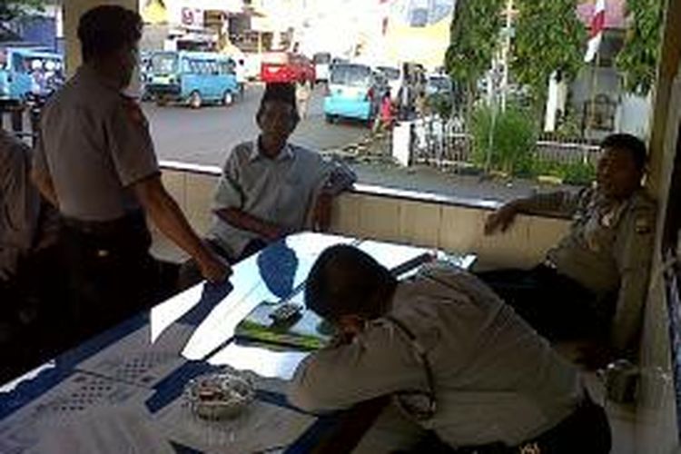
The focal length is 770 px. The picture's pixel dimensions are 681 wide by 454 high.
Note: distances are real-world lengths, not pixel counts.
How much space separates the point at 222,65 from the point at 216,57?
1.50ft

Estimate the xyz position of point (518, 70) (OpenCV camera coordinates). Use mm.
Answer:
(1437, -1262, 6215)

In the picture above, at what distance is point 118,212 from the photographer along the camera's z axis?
2.41m

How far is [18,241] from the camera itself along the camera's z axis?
283 cm

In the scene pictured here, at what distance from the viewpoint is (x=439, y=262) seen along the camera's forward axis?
6.51 feet

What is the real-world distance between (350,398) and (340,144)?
6.01 meters

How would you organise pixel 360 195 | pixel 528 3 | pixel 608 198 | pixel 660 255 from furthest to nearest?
pixel 528 3 > pixel 360 195 > pixel 608 198 > pixel 660 255

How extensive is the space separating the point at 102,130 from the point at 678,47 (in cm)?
238

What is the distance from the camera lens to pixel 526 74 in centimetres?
620

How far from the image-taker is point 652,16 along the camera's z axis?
14.0 feet

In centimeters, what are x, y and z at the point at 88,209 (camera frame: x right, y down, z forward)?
(-78, -5, 238)

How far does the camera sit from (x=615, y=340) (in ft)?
9.23

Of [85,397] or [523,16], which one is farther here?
[523,16]

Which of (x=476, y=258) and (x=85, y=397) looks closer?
(x=85, y=397)

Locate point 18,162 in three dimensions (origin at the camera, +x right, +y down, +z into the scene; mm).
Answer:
(-1168, -236, 2801)

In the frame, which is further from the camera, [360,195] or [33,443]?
[360,195]

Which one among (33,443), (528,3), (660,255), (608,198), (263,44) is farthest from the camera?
(263,44)

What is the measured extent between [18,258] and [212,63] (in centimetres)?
1071

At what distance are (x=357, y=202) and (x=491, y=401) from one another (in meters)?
2.29

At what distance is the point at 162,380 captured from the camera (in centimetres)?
159

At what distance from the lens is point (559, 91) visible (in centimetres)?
645

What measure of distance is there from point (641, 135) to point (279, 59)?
549 cm

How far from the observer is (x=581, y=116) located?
6.49 meters
